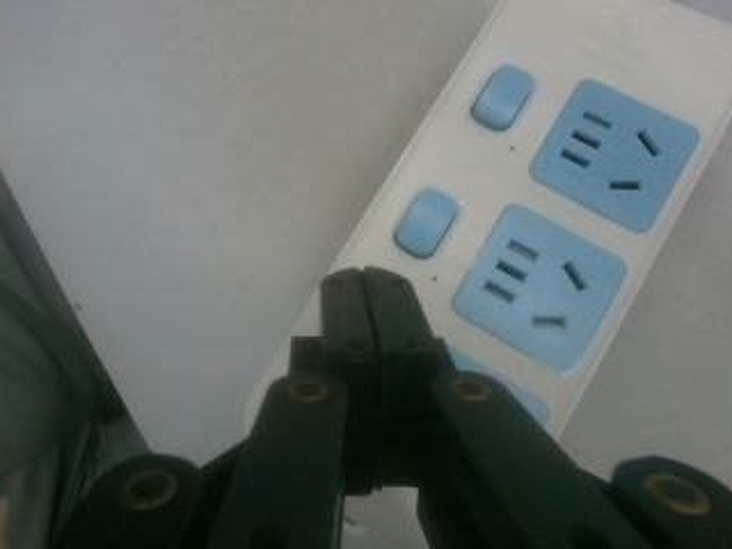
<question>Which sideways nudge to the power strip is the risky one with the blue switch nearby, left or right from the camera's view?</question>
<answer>left</answer>
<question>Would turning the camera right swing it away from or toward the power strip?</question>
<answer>toward</answer>
